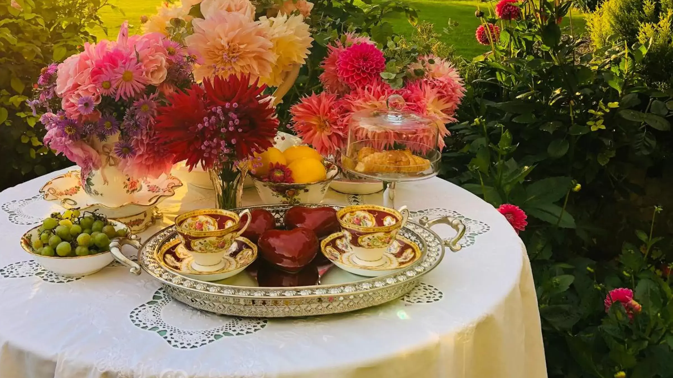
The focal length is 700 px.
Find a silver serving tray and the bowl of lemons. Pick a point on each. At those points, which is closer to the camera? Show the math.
Silver serving tray: at (304, 297), depth ~ 86.2 cm
Bowl of lemons: at (292, 175), depth ~ 120.1 cm
Comparison: 86.2 < 120.1
Closer to the camera: silver serving tray
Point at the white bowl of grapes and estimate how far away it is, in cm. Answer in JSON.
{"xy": [79, 243], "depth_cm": 98.4}
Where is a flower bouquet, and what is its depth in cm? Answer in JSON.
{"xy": [113, 109], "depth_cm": 107.9}
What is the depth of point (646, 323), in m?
1.36
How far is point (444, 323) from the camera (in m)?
0.86
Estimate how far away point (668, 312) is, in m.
1.35
